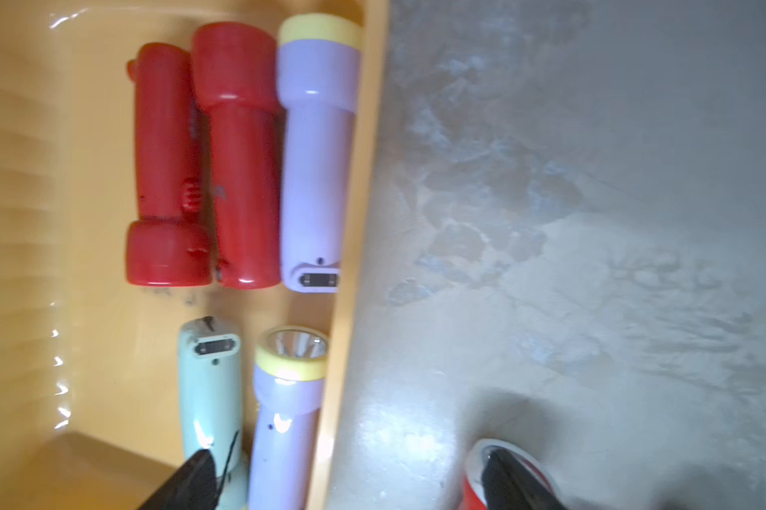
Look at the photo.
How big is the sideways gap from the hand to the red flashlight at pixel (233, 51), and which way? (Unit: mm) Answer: 58 left
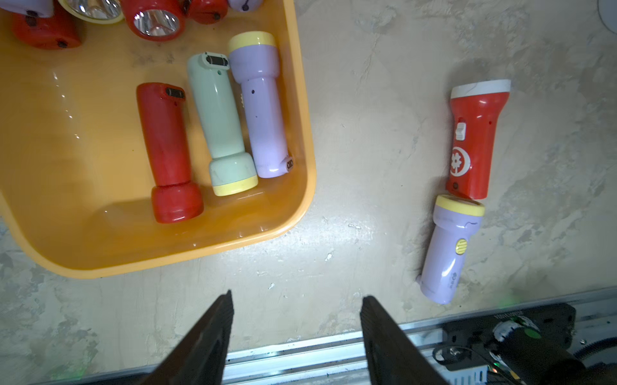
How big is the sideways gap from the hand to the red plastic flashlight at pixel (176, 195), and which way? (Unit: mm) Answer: 117 left
